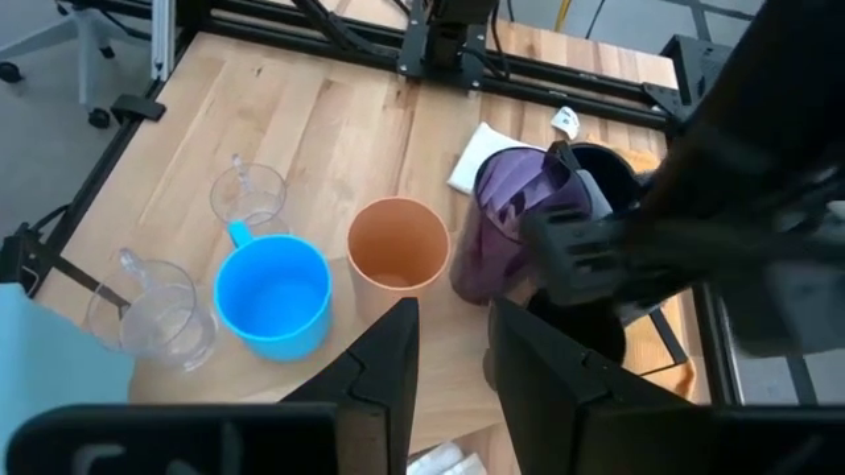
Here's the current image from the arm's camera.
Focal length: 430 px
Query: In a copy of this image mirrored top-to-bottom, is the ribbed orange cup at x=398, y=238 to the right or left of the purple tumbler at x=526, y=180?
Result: left
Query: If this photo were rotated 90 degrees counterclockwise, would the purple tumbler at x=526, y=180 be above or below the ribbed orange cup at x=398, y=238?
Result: above
